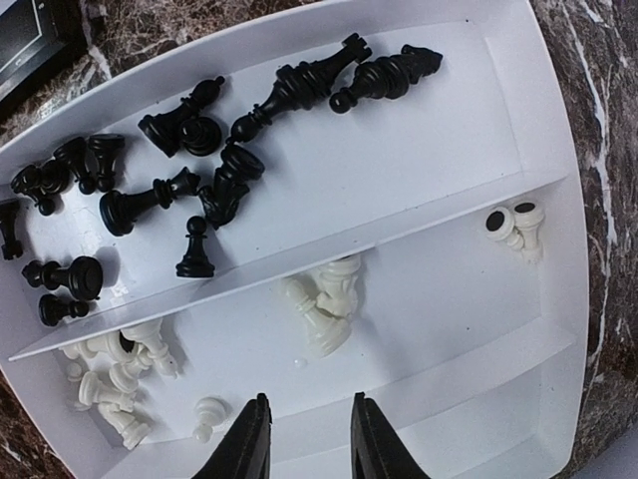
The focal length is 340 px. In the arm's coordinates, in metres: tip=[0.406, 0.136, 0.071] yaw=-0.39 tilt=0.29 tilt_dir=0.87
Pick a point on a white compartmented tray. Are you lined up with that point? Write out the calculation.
White compartmented tray: at (466, 344)
Going straight down, the gripper lands at: (300, 337)
Gap right in the picture ≈ 0.082 m
Gap up in the picture ≈ -0.011 m
Picture right, in the arm's axes = (cos(yaw), sin(yaw)) = (cos(-0.39), sin(-0.39)) = (0.925, -0.380)
Picture up, in the arm's axes = (-sin(yaw), cos(yaw)) = (0.380, 0.925)
Move = gap right × picture right + gap up × picture up = 0.082 × (0.925, -0.380) + (-0.011) × (0.380, 0.925) = (0.072, -0.041) m
Goal = tip + move = (0.406, 0.136) + (0.072, -0.041) = (0.478, 0.095) m
Length of the move = √(0.072² + (-0.041)²) = 0.083 m
Lined up (within 0.02 m)? 0.083 ≥ 0.02, so no
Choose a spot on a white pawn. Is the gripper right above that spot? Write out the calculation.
White pawn: at (211, 413)
Going straight down, the gripper lands at: (300, 337)
Gap right in the picture ≈ -0.044 m
Gap up in the picture ≈ -0.042 m
Picture right, in the arm's axes = (cos(yaw), sin(yaw)) = (cos(-0.39), sin(-0.39)) = (0.925, -0.380)
Picture up, in the arm's axes = (-sin(yaw), cos(yaw)) = (0.380, 0.925)
Move = gap right × picture right + gap up × picture up = -0.044 × (0.925, -0.380) + (-0.042) × (0.380, 0.925) = (-0.057, -0.022) m
Goal = tip + move = (0.406, 0.136) + (-0.057, -0.022) = (0.349, 0.114) m
Length of the move = √((-0.057)² + (-0.022)²) = 0.061 m
Lined up (within 0.02 m)? 0.061 ≥ 0.02, so no
